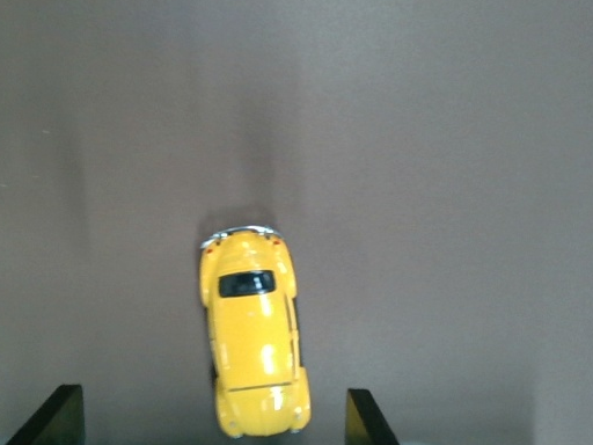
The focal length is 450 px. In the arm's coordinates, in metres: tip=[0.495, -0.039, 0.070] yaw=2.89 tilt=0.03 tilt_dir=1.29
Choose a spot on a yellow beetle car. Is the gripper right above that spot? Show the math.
Yellow beetle car: pixel (254, 329)
Going straight down, the gripper lands at: (223, 353)
Error right in the image ≈ 0.014 m
Error up in the image ≈ 0.012 m
Image right, in the arm's axes = (cos(yaw), sin(yaw)) = (cos(2.89), sin(2.89)) = (-0.969, 0.249)
Image up, in the arm's axes = (-sin(yaw), cos(yaw)) = (-0.249, -0.969)
Move = error right * image right + error up * image up = 0.014 * (-0.969, 0.249) + 0.012 * (-0.249, -0.969) = (-0.017, -0.008) m
New position = tip + move = (0.495, -0.039) + (-0.017, -0.008) = (0.478, -0.047) m
Distance to move = sqrt((-0.017)^2 + (-0.008)^2) = 0.019 m
Lined up (within 0.02 m)? 0.019 < 0.02, so yes
